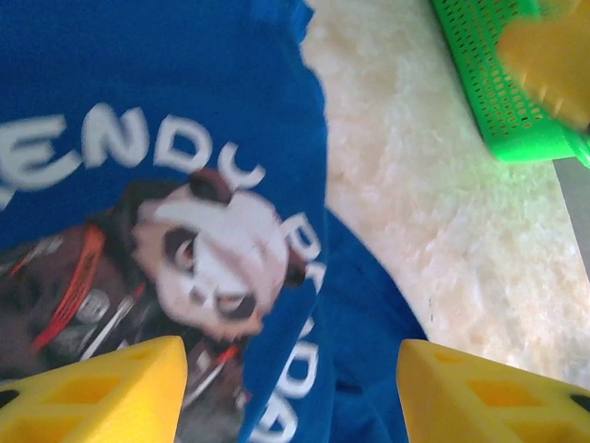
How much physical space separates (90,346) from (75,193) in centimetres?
6.7

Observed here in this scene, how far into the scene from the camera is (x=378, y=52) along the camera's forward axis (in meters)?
0.35

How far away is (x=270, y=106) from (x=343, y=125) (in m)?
0.10

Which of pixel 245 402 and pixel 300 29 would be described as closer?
pixel 245 402

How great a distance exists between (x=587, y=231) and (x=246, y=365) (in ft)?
1.97

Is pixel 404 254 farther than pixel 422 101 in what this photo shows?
No

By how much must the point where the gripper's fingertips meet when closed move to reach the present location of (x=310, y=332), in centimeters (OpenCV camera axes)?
(1.1, 2.8, 11.5)

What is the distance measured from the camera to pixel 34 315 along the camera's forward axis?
0.14m

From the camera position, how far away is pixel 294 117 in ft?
0.77

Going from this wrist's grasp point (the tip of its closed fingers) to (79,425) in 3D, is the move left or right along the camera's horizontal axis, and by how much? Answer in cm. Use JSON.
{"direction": "left", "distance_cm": 3.4}

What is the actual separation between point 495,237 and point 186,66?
1.185 feet

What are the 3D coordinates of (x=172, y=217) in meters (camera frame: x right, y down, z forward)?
(-0.056, -0.004, 0.176)

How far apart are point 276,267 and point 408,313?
149 mm

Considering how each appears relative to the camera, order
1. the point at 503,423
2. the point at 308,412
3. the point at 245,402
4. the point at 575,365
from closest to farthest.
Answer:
the point at 503,423
the point at 245,402
the point at 308,412
the point at 575,365

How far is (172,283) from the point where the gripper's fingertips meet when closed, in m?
0.09

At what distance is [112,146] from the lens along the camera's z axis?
173 millimetres

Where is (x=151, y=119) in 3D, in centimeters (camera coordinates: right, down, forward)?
(-7.0, -5.3, 18.4)

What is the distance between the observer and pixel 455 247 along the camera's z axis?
36.1 centimetres

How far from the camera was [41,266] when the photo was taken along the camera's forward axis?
0.14 meters

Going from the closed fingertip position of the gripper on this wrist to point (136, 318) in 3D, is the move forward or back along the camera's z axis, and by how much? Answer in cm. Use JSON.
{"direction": "forward", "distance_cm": 6.3}

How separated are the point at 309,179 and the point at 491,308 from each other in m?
0.27

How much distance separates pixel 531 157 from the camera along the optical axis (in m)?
0.39

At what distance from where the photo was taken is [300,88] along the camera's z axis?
0.24 metres

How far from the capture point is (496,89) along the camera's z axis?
14.66 inches

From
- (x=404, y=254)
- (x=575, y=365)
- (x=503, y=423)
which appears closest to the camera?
(x=503, y=423)

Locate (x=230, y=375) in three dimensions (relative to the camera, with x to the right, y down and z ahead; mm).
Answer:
(-28, 72, 174)

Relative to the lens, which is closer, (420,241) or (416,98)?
(420,241)
